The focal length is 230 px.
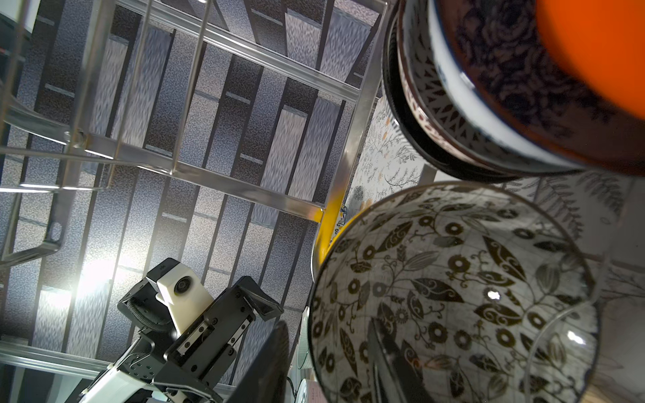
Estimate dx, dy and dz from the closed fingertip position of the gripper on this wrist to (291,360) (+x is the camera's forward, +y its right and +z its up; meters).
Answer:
(0.690, -0.121, -0.460)

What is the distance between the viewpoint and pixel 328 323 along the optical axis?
112mm

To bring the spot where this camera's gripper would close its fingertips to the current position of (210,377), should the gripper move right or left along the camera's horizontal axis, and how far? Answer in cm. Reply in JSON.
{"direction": "left", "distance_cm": 13.1}

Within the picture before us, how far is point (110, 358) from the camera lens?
0.708m

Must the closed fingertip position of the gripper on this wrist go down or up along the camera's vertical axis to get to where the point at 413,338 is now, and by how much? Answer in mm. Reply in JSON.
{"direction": "down", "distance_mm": 26}

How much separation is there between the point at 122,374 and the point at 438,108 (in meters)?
0.509

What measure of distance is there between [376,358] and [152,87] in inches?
33.69

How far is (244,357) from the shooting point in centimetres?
78.7

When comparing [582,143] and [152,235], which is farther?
[152,235]

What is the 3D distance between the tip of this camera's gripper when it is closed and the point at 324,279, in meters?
0.021

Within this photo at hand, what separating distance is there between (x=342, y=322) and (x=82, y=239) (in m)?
0.914

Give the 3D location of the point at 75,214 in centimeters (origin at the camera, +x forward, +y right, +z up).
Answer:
(66.0, -73.5, -2.9)

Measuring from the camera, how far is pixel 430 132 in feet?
0.344

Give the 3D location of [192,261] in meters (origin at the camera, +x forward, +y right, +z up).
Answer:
(0.714, -0.421, -0.172)

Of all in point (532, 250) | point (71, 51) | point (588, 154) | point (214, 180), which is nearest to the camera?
point (588, 154)

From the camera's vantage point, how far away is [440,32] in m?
0.068

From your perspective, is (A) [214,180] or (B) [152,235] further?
(B) [152,235]

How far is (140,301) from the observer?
0.310 m

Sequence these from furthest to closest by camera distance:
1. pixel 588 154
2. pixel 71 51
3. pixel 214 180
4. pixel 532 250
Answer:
pixel 71 51 > pixel 214 180 > pixel 532 250 > pixel 588 154

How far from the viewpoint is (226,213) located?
71.4cm

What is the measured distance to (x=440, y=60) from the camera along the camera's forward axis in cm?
7.7

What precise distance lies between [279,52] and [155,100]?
0.386m

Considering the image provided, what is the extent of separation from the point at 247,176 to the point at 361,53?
45.3cm

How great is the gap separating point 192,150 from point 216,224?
0.220 meters

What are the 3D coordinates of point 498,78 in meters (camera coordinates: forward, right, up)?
(0.067, 0.051, 0.034)

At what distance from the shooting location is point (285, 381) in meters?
0.087

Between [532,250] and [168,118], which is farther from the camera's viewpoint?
[168,118]
